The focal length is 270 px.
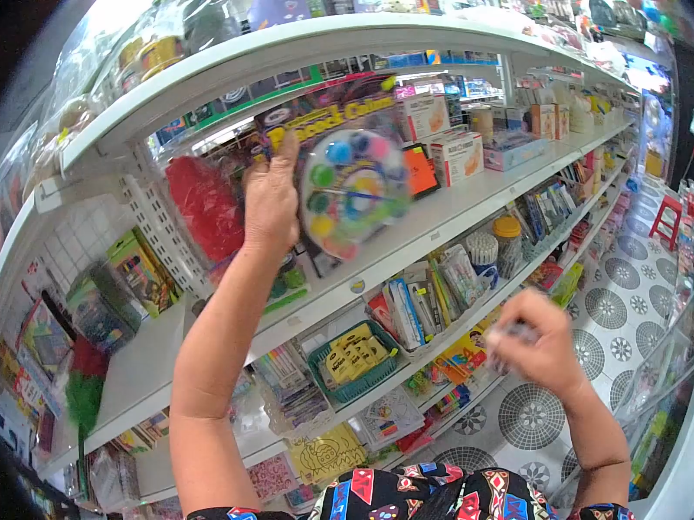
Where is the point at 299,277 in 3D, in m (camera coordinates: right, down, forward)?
(-0.070, 0.025, 0.392)

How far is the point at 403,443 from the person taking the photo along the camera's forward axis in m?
0.927

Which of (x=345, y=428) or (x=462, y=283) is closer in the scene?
(x=462, y=283)

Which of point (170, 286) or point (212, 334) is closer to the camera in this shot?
point (212, 334)

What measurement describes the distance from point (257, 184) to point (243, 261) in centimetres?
7.2

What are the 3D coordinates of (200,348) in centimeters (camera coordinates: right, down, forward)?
(-14.6, 8.3, 22.3)

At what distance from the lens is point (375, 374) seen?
0.571 meters

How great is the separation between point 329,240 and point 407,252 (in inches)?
6.50

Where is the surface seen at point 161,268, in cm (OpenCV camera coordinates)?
(-42.5, 1.0, 50.0)

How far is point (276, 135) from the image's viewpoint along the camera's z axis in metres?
0.236

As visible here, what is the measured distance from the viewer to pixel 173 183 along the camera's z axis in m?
0.400

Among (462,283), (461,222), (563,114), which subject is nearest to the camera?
(461,222)

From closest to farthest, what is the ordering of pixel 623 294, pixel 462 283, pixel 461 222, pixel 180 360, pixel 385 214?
pixel 180 360 < pixel 385 214 < pixel 461 222 < pixel 462 283 < pixel 623 294

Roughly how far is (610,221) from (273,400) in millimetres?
2978

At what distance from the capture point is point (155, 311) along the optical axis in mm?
501

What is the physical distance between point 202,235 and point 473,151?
2.060 ft

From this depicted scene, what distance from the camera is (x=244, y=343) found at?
25.4 centimetres

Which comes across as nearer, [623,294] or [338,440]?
[338,440]

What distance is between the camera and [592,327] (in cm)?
116.3

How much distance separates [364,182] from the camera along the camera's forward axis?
12.47 inches

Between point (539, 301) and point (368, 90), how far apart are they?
292 millimetres

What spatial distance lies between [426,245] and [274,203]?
29.1 centimetres

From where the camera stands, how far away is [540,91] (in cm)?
67.7
